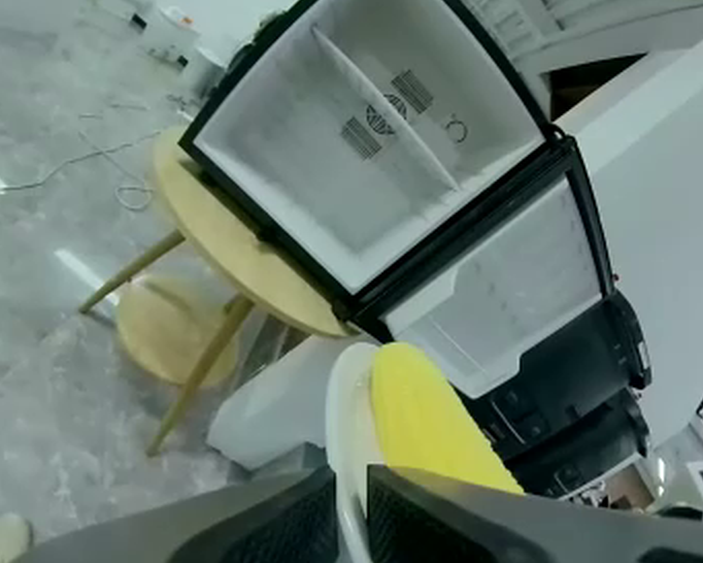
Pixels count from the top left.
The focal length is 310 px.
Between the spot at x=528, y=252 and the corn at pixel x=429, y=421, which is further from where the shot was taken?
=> The spot at x=528, y=252.
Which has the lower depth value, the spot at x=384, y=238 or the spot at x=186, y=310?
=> The spot at x=384, y=238.
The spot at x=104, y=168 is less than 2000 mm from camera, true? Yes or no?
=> Yes.
